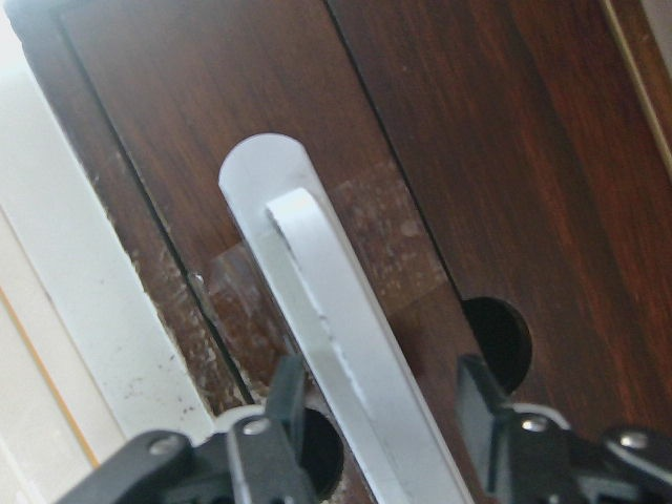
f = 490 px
Depth reading at point x=523, y=434? approx. 102mm
Which is closer: point x=151, y=49, point x=310, y=233? point x=310, y=233
Find the distance between point x=77, y=306 and the camera. approx. 157mm
Can you tell how far point x=371, y=193 is from the camera? approx. 167mm
Please determine how far apart point x=523, y=434 and point x=371, y=193 are. approx. 91mm
Say which is nearer to the lens: point x=282, y=342 or point x=632, y=419. point x=282, y=342
What's the as-the-crow-flies distance from point x=151, y=49 to point x=310, y=233? approx. 81mm
Let me check the distance from point x=632, y=419 to point x=77, y=306. approx. 204mm
